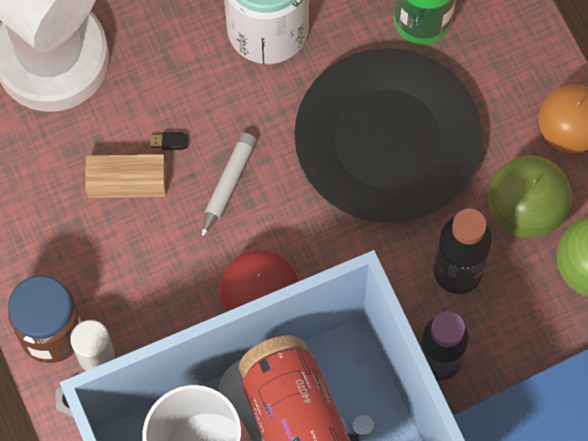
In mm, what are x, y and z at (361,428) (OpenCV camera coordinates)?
(64, 197, 1837)

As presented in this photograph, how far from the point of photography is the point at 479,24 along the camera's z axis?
198.4cm

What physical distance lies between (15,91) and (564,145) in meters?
0.544

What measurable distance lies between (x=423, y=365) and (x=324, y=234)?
0.849ft

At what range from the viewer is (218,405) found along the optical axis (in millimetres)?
1752

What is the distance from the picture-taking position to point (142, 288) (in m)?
1.895

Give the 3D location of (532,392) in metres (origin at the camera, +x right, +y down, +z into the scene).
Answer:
(0.219, 0.159, 1.789)

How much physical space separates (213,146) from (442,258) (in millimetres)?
273

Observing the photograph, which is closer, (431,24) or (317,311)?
(317,311)

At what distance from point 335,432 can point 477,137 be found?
1.278ft

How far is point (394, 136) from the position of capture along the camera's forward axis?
6.366 ft

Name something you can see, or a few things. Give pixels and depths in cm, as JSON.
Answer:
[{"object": "bottle", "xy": [445, 344], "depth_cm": 176.6}, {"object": "plug", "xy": [170, 141], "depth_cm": 193.5}]

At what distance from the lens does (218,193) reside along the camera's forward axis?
190.9 cm

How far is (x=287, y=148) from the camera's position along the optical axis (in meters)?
1.941

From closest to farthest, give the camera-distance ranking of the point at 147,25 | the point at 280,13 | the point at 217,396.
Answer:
the point at 217,396 < the point at 280,13 < the point at 147,25

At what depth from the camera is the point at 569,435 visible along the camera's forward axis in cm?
177.6

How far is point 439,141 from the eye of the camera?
1939 mm

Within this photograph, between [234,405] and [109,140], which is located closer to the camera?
[234,405]
